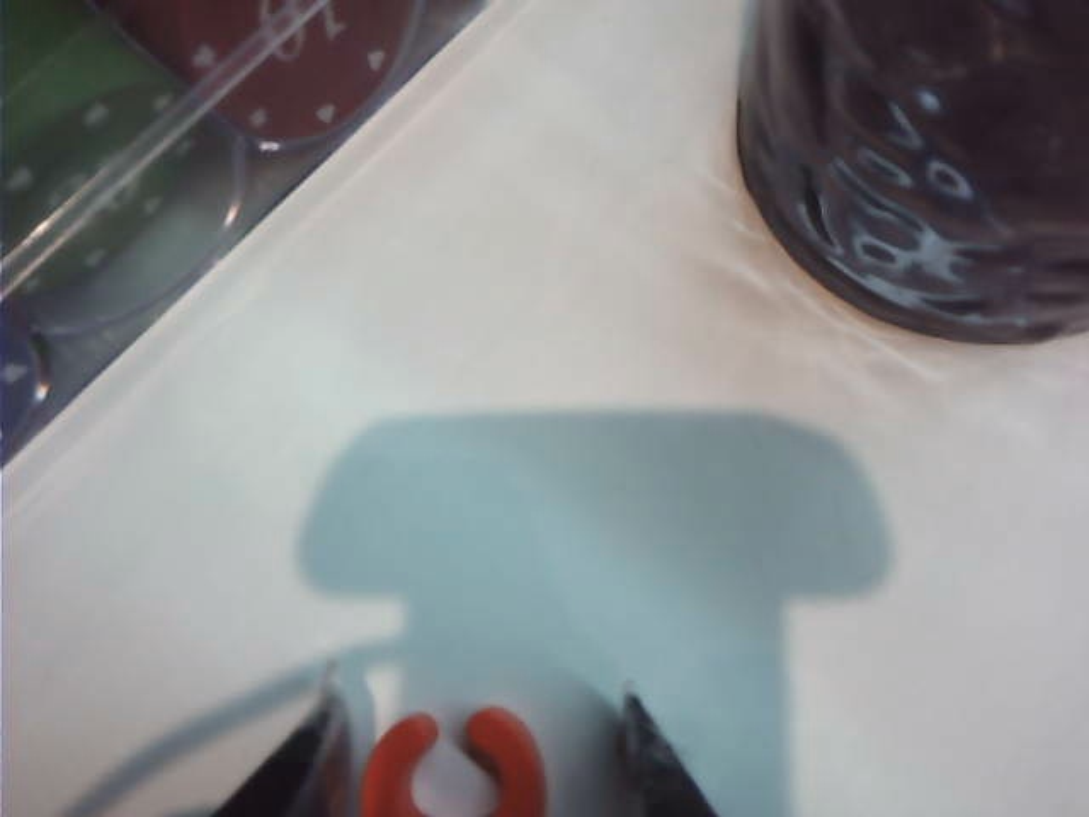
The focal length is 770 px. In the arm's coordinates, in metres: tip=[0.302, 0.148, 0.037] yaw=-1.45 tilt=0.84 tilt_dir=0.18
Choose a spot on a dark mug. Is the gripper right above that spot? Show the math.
Dark mug: at (912, 131)
Where the gripper would land: (495, 699)
Gap right in the image ≈ 0.047 m
Gap up in the image ≈ 0.060 m
Image right, in the arm's axes = (cos(yaw), sin(yaw)) = (cos(-1.45), sin(-1.45)) = (0.121, -0.993)
Image up, in the arm's axes = (-sin(yaw), cos(yaw)) = (0.993, 0.121)
Move = gap right × image right + gap up × image up = 0.047 × (0.121, -0.993) + 0.060 × (0.993, 0.121) = (0.065, -0.039) m
New position = tip + move = (0.302, 0.148) + (0.065, -0.039) = (0.367, 0.109) m
Distance to move = √(0.065² + (-0.039)²) = 0.076 m
Lined up (within 0.02 m)? 0.076 ≥ 0.02, so no
